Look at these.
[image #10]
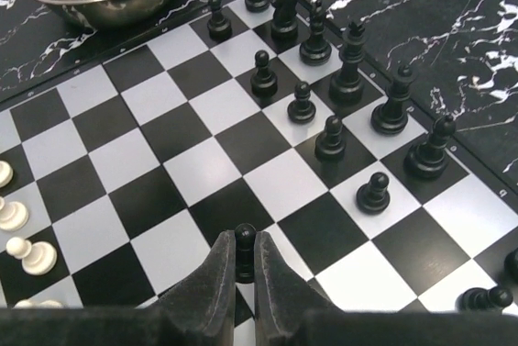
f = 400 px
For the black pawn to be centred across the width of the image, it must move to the left.
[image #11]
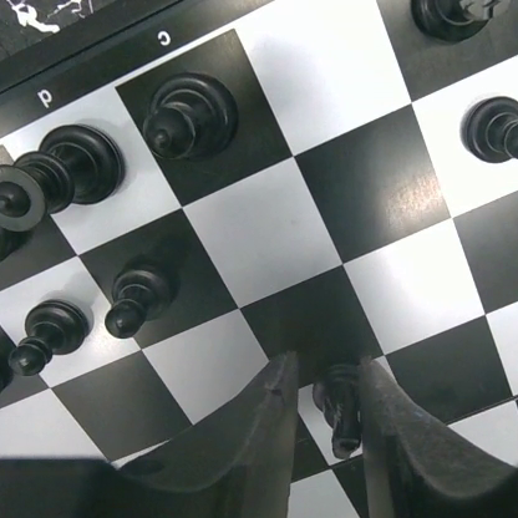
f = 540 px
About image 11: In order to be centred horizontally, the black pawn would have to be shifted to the right.
